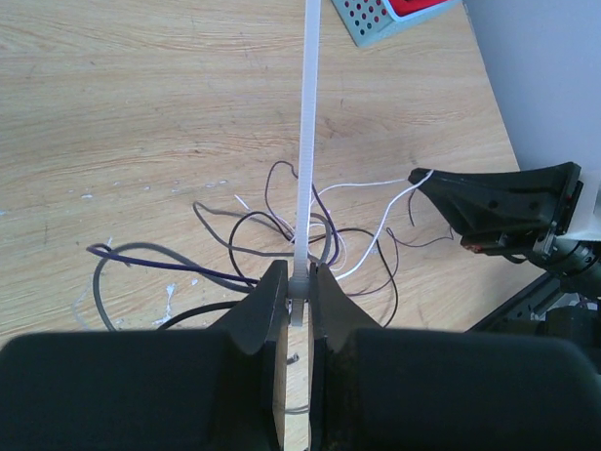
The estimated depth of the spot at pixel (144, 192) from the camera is 14.4 inches.
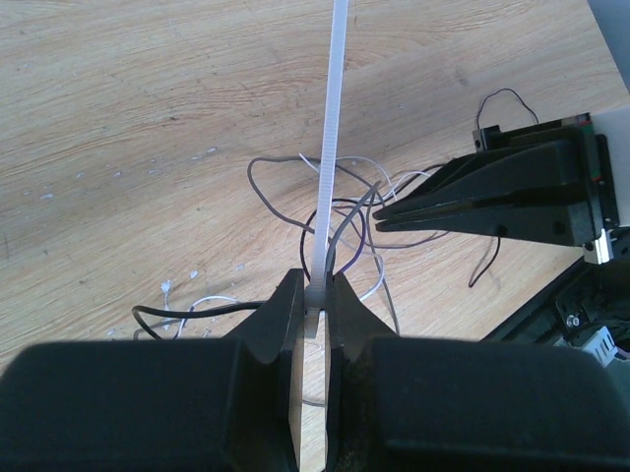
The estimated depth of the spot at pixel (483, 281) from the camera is 17.2 inches.
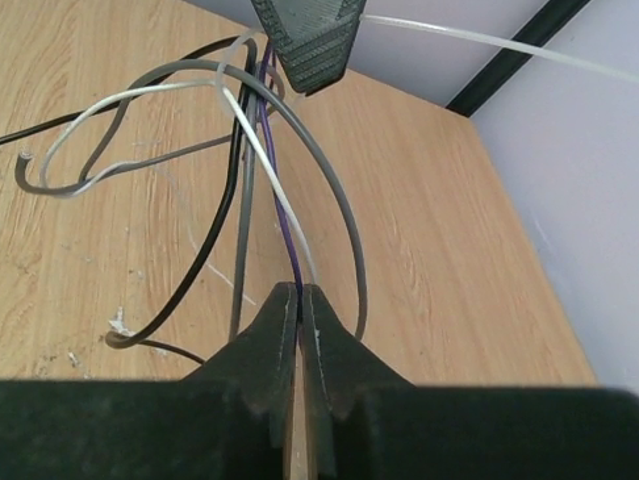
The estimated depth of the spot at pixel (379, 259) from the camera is 19.4 inches.
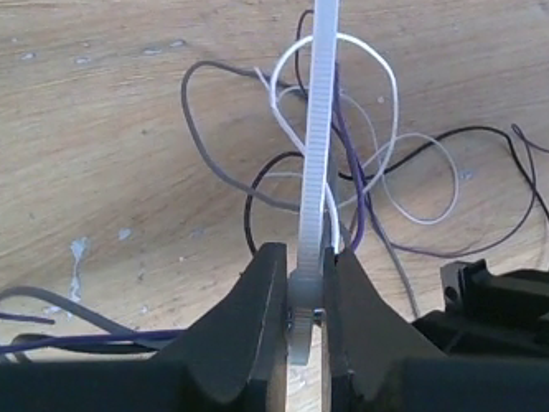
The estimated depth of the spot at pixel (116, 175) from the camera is 13.6 inches.
